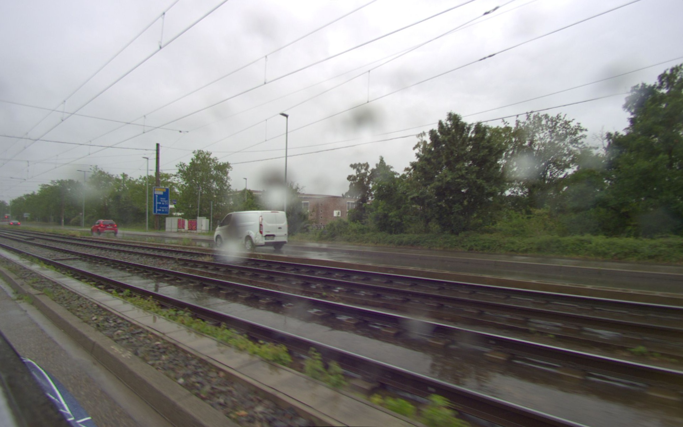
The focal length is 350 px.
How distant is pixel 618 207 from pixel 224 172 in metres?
58.6

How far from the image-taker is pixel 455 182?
15890 mm

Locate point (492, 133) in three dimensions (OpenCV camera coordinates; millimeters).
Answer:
(7634, -3722, 17328)

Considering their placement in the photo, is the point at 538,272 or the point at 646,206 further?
the point at 646,206

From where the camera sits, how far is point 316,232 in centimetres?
2435

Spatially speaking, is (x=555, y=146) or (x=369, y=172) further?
(x=369, y=172)

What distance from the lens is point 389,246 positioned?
18.5 metres

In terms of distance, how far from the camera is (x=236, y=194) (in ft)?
221

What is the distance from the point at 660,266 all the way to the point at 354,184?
36.9m

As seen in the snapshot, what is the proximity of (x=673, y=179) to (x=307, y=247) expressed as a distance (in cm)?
1740

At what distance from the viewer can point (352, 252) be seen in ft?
56.4

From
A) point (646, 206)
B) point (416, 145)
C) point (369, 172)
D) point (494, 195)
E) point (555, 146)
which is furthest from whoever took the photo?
point (369, 172)

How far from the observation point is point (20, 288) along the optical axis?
283 inches

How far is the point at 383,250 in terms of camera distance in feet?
62.3

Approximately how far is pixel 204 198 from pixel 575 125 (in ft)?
176

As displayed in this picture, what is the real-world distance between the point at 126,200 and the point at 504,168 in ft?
259

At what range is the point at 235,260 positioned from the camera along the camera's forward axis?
43.0ft

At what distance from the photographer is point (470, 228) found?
16703 millimetres

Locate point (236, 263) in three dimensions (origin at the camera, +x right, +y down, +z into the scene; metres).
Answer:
(-3.59, 1.78, 12.81)

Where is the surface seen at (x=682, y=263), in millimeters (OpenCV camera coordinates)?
(10866, 1572, 11154)

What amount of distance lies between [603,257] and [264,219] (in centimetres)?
1361

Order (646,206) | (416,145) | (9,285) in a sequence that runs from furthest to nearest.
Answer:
1. (416,145)
2. (646,206)
3. (9,285)

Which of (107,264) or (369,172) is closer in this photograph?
(107,264)
